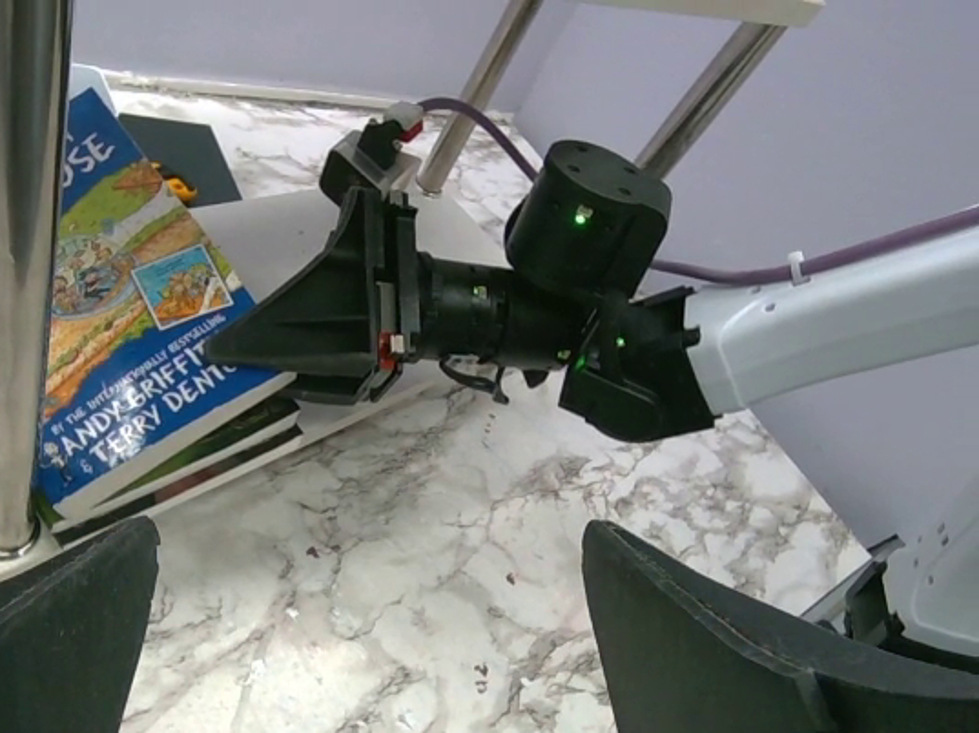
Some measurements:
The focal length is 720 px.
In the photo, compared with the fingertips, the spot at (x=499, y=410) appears higher.
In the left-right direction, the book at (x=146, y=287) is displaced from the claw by 118 mm to the left.
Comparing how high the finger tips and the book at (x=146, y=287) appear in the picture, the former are lower.
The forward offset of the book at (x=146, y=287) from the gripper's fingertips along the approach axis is 203 mm.
